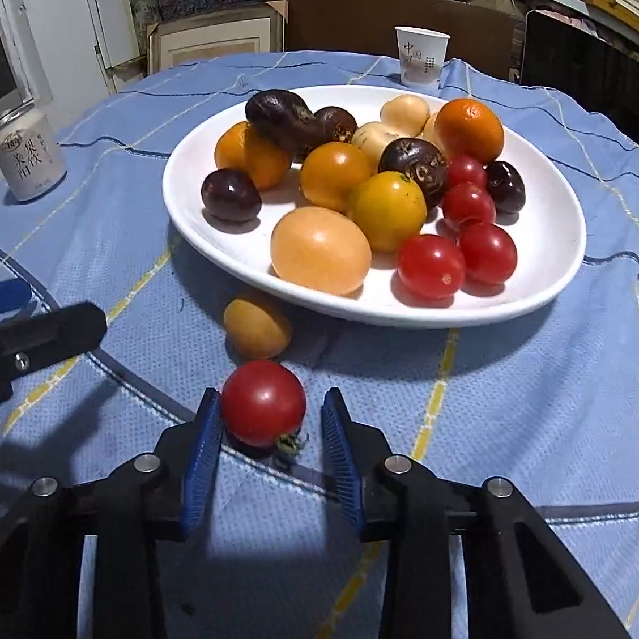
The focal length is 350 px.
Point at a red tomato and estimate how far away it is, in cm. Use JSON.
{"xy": [264, 400], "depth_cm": 10.9}
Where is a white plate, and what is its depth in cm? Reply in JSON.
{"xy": [550, 229], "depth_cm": 14.8}
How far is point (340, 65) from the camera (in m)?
0.433
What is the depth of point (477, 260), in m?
0.131
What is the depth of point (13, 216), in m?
0.262
